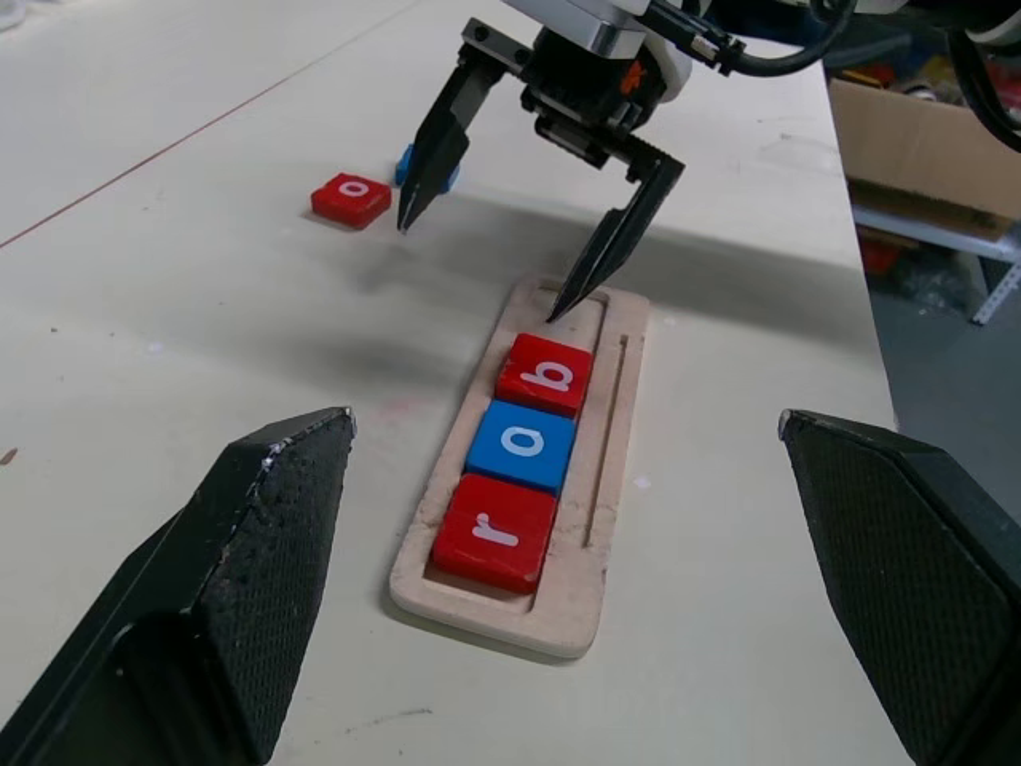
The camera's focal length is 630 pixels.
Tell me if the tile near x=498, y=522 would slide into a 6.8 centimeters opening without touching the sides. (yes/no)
yes

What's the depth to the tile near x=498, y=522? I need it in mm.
189 millimeters, roughly.

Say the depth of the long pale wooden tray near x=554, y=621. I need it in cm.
Around 17.4 centimeters.

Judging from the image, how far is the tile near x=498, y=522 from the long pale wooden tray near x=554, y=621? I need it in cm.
Best guess: 3.3 centimeters.

